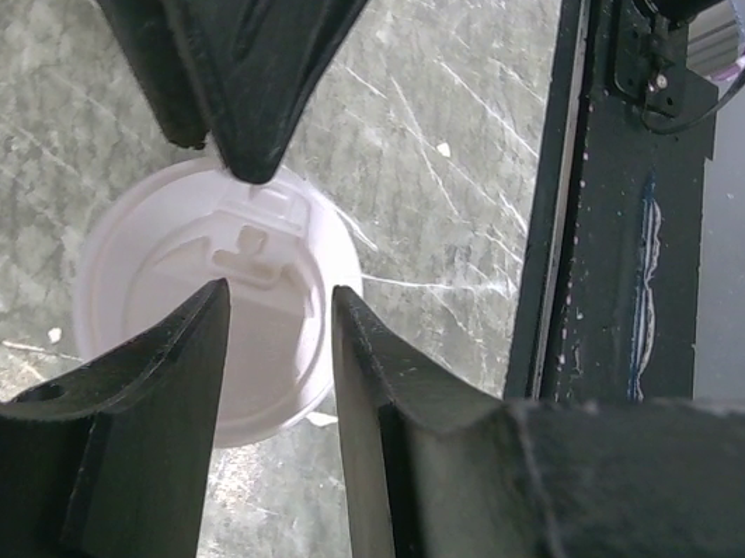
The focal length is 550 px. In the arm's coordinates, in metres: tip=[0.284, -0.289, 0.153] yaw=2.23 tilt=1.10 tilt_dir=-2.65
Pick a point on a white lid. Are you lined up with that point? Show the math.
White lid: pixel (192, 227)
Going straight down, the gripper lands at: (254, 303)
Gap right in the picture ≈ -0.021 m
Gap up in the picture ≈ 0.023 m
Picture right, in the arm's axes = (cos(yaw), sin(yaw)) = (cos(2.23), sin(2.23)) = (-0.612, 0.790)
Picture up, in the arm's axes = (-sin(yaw), cos(yaw)) = (-0.790, -0.612)
Move = gap right · picture right + gap up · picture up = -0.021 · (-0.612, 0.790) + 0.023 · (-0.790, -0.612) = (-0.005, -0.031) m
Goal = tip + move = (0.284, -0.289) + (-0.005, -0.031) = (0.279, -0.320) m
Length of the move = √((-0.005)² + (-0.031)²) = 0.031 m
Lined up (within 0.02 m)? 0.031 ≥ 0.02, so no
